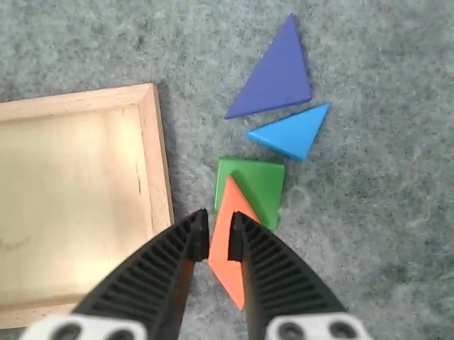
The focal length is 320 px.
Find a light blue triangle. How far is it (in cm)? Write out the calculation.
Location: (291, 134)
Edges: (287, 117), (302, 159)
Size in pixels = sqrt((302 - 287)^2 + (159 - 117)^2) = 45 px
Actual size ≈ 2.5 cm
Distance from the camera = focal length * actual size / size in pixels = 320 * 2.5 / 45 = 17.8 cm
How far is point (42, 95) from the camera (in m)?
0.184
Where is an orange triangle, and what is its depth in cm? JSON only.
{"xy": [228, 270], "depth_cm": 17.2}
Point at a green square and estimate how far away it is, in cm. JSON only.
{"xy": [259, 180], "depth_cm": 17.2}
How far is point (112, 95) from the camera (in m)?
0.179
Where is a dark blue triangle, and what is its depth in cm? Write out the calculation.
Location: (278, 84)
Edges: (257, 65), (310, 99)
Size in pixels = sqrt((310 - 257)^2 + (99 - 65)^2) = 63 px
Actual size ≈ 3.4 cm
Distance from the camera = focal length * actual size / size in pixels = 320 * 3.4 / 63 = 17.3 cm
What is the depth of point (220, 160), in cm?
17.4
